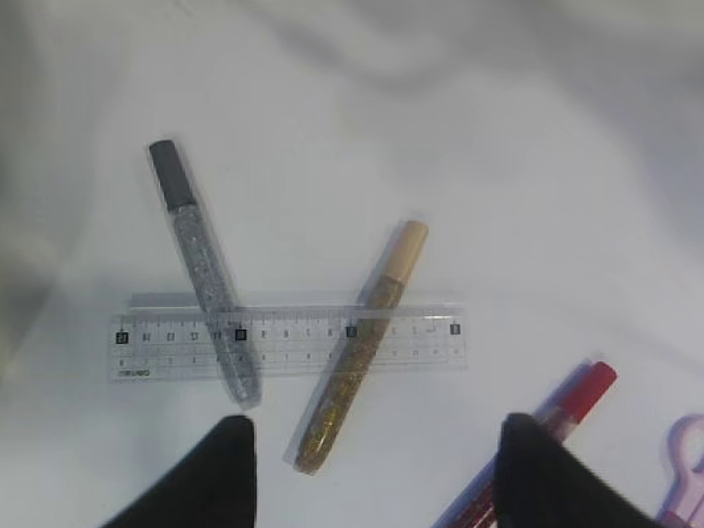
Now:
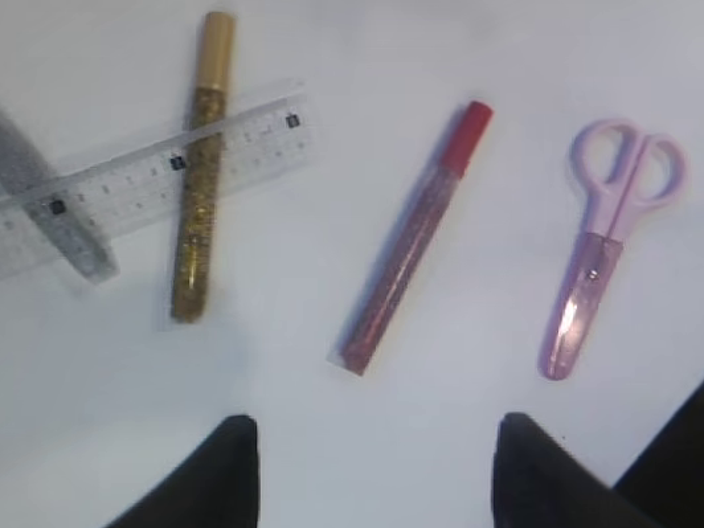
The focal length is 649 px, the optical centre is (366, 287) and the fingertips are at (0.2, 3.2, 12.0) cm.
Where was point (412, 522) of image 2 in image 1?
out of view
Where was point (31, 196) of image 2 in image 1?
[222, 317]
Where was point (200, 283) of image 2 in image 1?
[329, 441]
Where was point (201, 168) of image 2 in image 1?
[368, 342]
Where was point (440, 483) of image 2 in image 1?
out of view
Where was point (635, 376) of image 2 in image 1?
out of view
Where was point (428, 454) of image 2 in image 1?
out of view
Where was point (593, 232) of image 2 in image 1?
[676, 514]
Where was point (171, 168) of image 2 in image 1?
[344, 334]
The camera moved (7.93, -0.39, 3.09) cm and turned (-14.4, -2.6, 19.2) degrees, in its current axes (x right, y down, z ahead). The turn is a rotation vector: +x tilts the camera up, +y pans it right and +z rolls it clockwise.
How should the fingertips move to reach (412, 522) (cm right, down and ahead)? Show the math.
Same point in image 1: out of view, so can't triangulate
Depth by eye: about 29.8 cm
Right of the camera = (x - centre x) * depth / focal length = (412 - 366) * 29.8 / 649 = 2.1 cm
Down from the camera = (y - centre y) * depth / focal length = (522 - 287) * 29.8 / 649 = 10.8 cm
Offset = (right, down, depth) - fingertips = (2.1, 10.8, 29.8) - (0.2, 3.2, 12.0) = (1.9, 7.6, 17.8) cm
Between the fingers? no
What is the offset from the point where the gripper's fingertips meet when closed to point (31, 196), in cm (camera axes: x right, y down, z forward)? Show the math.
Same point in image 1: (222, 317)
Lens distortion: small
Without the rotation = (222, 317) rotated by (14.4, 2.6, -19.2) degrees = (241, 197)
Parallax in x = 241 - 31 = 210 px
Pixels from centre = 241 - 366 = -125 px
Depth = (focal length * move right - pixels from centre * move ahead) / parallax = (649 * 7.93 - (-125) * 3.09) / 210 = (5146.57 - (-386.25)) / 210 = 5532.82 / 210 = 26.3 cm
Right of the camera = (x - centre x) * depth / focal length = (31 - 366) * 26.3 / 649 = -13.6 cm
Down from the camera = (y - centre y) * depth / focal length = (196 - 287) * 26.3 / 649 = -3.7 cm
Offset = (right, down, depth) - fingertips = (-13.6, -3.7, 26.3) - (0.2, 3.2, 12.0) = (-13.8, -6.9, 14.3) cm
Between the fingers? no
